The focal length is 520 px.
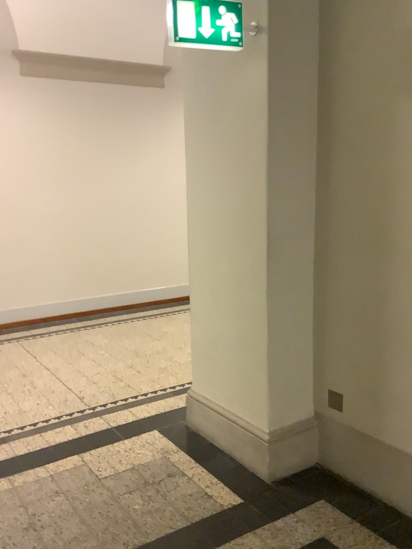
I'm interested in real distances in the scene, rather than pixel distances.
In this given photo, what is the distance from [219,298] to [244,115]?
1.02m

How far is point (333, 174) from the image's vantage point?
103 inches

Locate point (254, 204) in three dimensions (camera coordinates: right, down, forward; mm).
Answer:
(243, -353, 2648)

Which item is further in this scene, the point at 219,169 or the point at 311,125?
the point at 219,169

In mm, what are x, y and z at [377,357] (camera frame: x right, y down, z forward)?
(827, 401, 2521)

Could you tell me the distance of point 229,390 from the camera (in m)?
3.04

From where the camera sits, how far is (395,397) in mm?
2449

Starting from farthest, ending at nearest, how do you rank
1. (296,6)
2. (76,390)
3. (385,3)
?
(76,390) > (296,6) > (385,3)

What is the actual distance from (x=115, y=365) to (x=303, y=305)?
2.22 m

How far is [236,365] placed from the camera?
295 cm

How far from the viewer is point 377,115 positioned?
2342 mm

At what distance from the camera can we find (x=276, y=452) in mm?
2727

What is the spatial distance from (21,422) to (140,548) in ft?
5.22

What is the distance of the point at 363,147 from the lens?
7.98 feet

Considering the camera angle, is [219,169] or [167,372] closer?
[219,169]

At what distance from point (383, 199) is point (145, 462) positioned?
6.19ft

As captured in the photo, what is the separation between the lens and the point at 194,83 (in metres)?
2.91

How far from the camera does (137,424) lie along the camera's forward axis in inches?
134

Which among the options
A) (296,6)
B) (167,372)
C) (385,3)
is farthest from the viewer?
(167,372)

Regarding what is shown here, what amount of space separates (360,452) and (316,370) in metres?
0.47

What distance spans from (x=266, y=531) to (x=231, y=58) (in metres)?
2.29

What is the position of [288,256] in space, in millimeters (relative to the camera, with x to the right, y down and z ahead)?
(421, -92, 2668)
